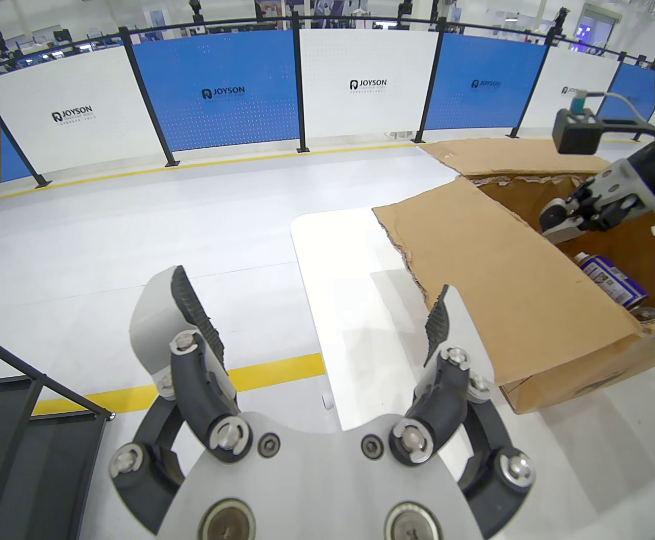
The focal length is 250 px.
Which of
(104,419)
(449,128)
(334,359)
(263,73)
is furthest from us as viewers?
(449,128)

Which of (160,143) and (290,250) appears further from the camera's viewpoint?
(160,143)

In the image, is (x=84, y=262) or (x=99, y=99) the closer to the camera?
(x=84, y=262)

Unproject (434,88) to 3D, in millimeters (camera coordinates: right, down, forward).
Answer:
(1278, -2051, 2561)

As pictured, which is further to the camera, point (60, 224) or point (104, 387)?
point (60, 224)

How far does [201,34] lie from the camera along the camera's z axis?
194.5 cm

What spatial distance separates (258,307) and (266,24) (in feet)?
8.64

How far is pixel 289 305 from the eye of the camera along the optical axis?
1.23 metres

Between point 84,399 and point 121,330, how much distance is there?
0.42m

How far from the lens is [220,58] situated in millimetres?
2058

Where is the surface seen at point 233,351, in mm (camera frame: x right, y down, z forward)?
(-363, 327, 1052)

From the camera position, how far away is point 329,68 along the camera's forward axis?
2282 millimetres

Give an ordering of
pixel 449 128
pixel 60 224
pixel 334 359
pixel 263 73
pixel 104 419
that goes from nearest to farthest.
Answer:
pixel 334 359, pixel 104 419, pixel 60 224, pixel 263 73, pixel 449 128

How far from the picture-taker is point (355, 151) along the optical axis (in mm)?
2737

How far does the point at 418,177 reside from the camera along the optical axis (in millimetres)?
2268

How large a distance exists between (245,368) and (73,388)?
0.71m

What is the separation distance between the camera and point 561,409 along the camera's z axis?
0.26m

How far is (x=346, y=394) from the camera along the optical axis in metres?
0.27

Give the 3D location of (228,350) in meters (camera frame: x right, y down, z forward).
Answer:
(-0.386, 0.324, 1.056)

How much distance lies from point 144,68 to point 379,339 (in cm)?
297.8

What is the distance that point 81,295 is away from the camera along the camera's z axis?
4.179 ft

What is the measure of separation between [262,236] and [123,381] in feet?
3.46

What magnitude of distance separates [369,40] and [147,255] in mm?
2685
